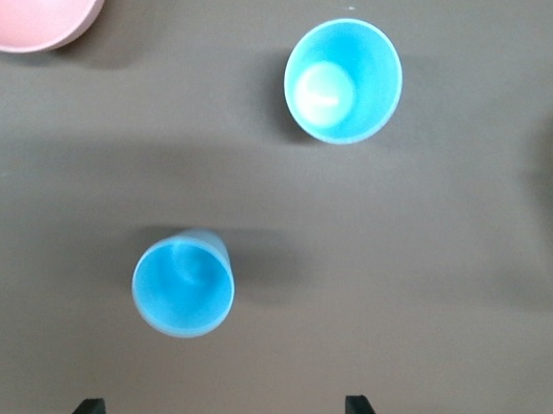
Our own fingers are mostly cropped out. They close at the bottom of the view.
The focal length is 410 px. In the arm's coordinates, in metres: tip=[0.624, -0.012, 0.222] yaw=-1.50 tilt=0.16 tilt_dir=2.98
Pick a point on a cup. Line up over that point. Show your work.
Cup: at (182, 278)
Going straight down, the gripper lands at: (248, 252)
Gap right in the image ≈ -0.064 m
Gap up in the image ≈ -0.025 m
Image right, in the arm's axes = (cos(yaw), sin(yaw)) = (cos(-1.50), sin(-1.50)) = (0.071, -0.997)
Image up, in the arm's axes = (-sin(yaw), cos(yaw)) = (0.997, 0.071)
Move = gap right × image right + gap up × image up = -0.064 × (0.071, -0.997) + (-0.025) × (0.997, 0.071) = (-0.029, 0.062) m
Target = tip + move = (0.624, -0.012) + (-0.029, 0.062) = (0.595, 0.050) m
Distance to move = √((-0.029)² + 0.062²) = 0.068 m
Lined up already (within 0.02 m)? 0.068 ≥ 0.02, so no
